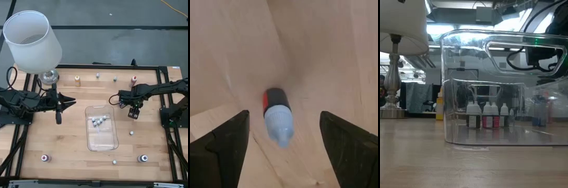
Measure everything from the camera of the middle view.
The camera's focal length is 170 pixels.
How far must the end effector travel sideways and vertically to aim directly at the pale cap at <276, 116>? Answer: left: 0.3 in; up: 0.3 in
The pale cap at <276, 116> is how far from the camera? Answer: about 3.9 in
